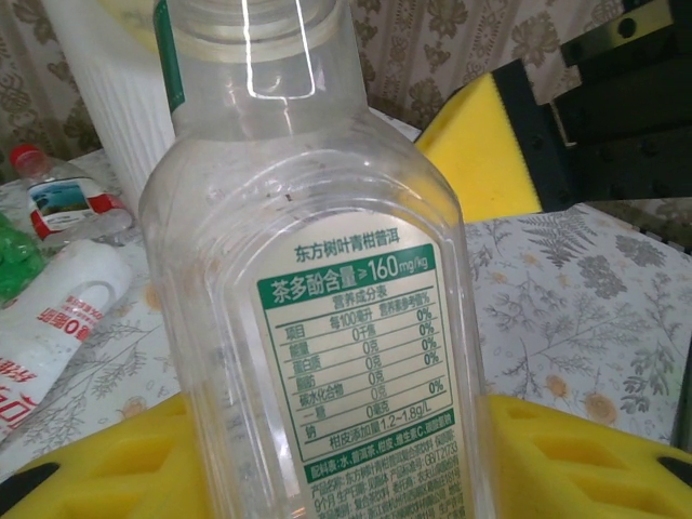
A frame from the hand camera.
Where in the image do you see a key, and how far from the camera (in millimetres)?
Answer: The camera can't see the key from here.
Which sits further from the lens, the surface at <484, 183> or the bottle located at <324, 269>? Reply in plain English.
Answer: The surface at <484, 183> is deeper.
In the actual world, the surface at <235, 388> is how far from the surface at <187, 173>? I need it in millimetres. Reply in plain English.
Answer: approx 35 mm
